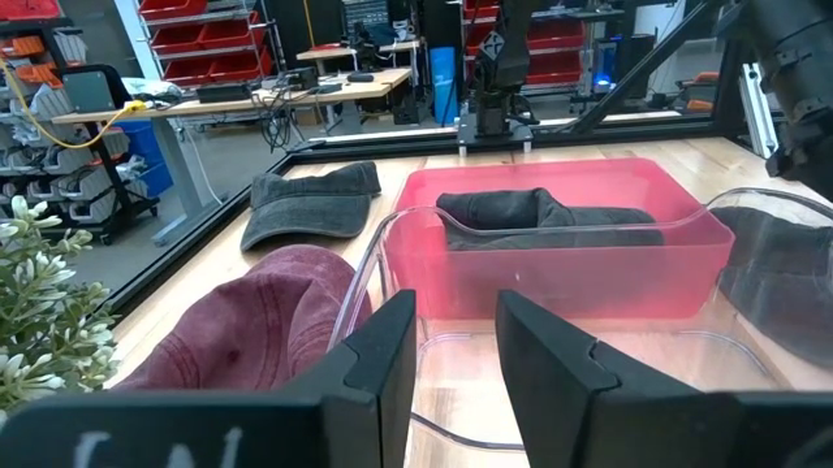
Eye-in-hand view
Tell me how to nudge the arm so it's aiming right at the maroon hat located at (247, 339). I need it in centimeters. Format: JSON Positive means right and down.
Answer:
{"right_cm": -13.5, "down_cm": 11.6}
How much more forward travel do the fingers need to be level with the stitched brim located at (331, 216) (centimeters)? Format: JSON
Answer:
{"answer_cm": 38.0}
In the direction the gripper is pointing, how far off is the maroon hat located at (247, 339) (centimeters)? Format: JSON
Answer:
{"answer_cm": 16.2}
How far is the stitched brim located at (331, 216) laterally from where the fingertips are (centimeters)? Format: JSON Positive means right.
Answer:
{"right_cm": -11.6}
